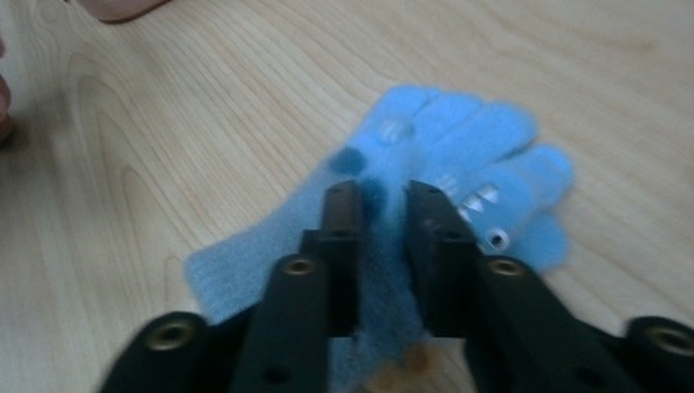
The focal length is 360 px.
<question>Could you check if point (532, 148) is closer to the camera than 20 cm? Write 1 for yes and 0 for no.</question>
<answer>1</answer>
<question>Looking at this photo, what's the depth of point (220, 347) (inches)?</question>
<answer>2.4</answer>
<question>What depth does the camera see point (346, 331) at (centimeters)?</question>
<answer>7.6</answer>
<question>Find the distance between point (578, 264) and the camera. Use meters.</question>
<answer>0.118</answer>
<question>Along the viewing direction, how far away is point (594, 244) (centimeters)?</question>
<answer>12.1</answer>
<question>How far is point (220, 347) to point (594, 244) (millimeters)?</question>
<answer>123</answer>
